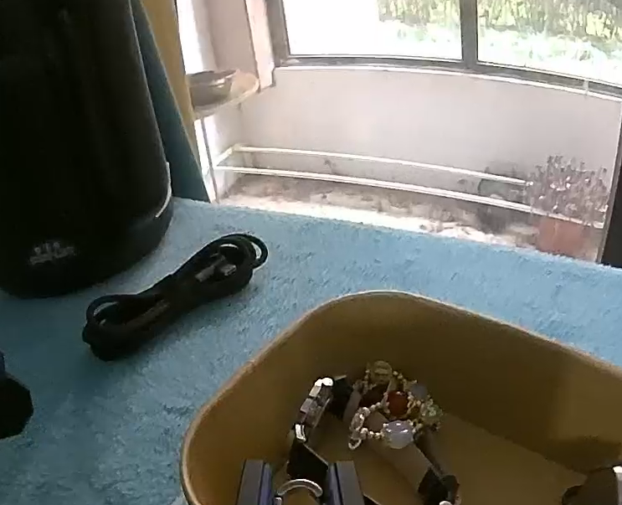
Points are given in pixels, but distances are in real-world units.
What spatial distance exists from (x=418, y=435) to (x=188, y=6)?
1.97 m

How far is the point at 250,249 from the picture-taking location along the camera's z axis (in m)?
0.30

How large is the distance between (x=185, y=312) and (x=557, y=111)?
5.216 feet

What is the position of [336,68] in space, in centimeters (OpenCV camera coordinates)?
(9.3, -68.4, 181.8)

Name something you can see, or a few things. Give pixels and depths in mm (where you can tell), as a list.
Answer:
- black kettle [51,129]: 269 mm
- small silver ring [297,504]
- coiled black cable [172,296]
- beaded bracelet [391,410]

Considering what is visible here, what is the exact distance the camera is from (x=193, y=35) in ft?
6.05

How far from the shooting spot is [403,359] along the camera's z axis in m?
0.20

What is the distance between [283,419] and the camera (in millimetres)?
179

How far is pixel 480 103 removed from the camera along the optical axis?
5.348 feet

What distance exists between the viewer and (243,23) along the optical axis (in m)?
1.82

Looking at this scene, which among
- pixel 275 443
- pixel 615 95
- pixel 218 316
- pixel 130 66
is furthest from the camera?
pixel 615 95

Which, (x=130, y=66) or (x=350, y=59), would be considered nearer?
(x=130, y=66)

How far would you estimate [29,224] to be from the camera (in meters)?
0.29

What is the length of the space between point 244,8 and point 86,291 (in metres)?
1.75

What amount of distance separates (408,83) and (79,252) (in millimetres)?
1611

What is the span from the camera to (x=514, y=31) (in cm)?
153.8

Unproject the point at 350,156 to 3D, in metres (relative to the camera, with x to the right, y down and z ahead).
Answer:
(0.149, -0.369, 1.942)

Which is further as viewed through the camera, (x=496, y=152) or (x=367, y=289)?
(x=496, y=152)
